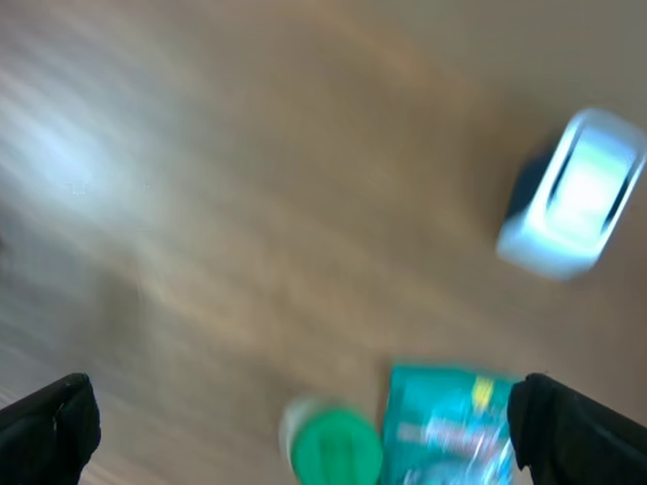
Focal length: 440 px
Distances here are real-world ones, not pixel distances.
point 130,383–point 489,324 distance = 0.36 m.
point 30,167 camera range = 0.39 m.
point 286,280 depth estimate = 0.42 m.
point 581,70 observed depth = 0.48 m.
